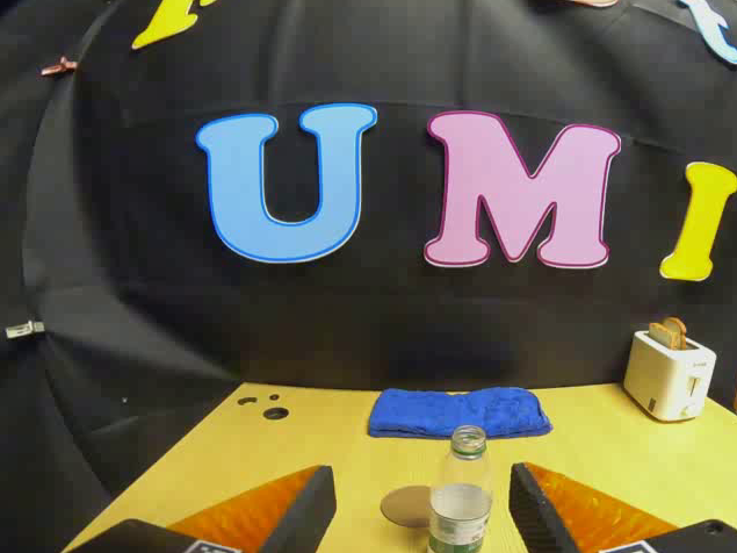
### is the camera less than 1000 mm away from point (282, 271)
yes

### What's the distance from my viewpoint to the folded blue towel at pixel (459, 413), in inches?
about 26.0 in

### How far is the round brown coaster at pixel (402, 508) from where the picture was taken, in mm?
about 429 mm

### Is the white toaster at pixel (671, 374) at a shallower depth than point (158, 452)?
yes

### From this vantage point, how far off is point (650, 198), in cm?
about 56.6 cm

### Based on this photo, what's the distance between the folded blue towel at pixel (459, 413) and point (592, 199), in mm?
about 535 mm

